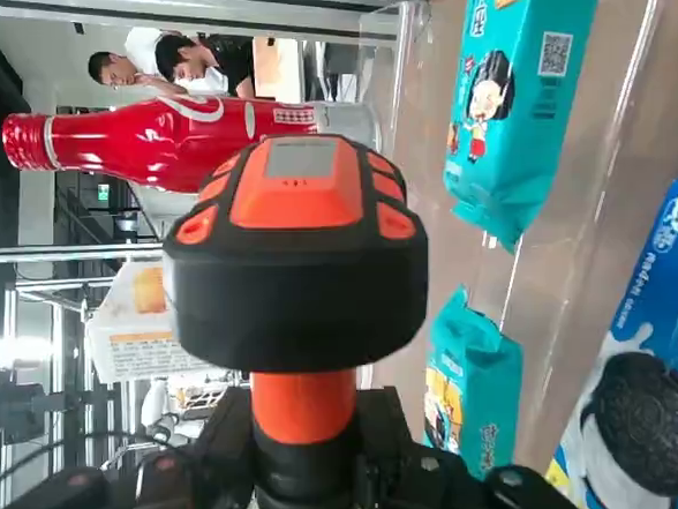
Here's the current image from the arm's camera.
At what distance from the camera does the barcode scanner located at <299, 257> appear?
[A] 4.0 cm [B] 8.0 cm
[B]
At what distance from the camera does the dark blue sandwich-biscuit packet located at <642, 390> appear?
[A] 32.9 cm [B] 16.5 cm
[B]
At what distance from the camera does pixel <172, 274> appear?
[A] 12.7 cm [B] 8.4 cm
[B]
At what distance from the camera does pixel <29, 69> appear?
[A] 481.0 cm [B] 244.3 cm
[A]
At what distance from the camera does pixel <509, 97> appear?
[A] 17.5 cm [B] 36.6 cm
[A]
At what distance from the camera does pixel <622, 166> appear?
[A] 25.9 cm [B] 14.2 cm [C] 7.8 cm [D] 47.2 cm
[A]
